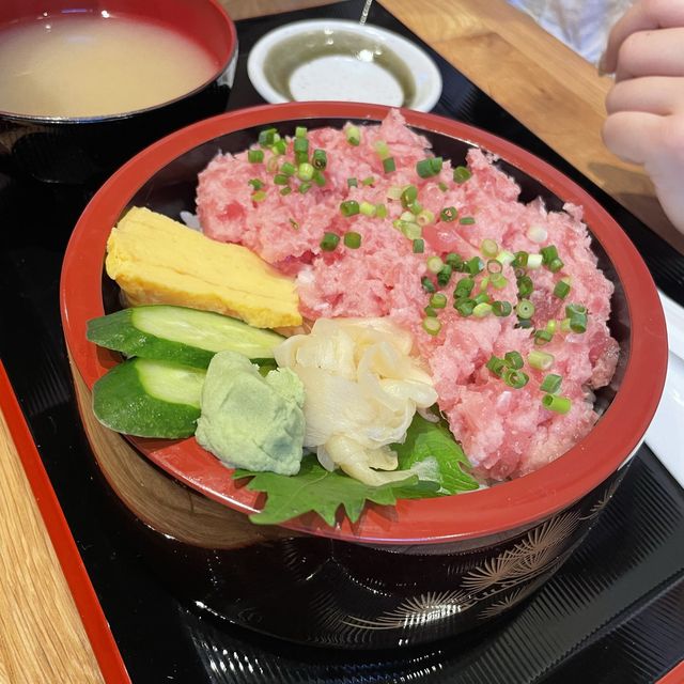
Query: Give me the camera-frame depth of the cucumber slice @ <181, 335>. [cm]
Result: 30.0
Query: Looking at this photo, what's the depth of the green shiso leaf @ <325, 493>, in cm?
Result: 27.5
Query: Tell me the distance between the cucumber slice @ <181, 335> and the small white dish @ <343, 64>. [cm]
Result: 29.5
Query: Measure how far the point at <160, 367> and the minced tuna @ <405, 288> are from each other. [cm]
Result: 8.9
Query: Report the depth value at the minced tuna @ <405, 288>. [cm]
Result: 33.9
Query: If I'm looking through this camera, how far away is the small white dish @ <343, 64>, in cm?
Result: 55.3
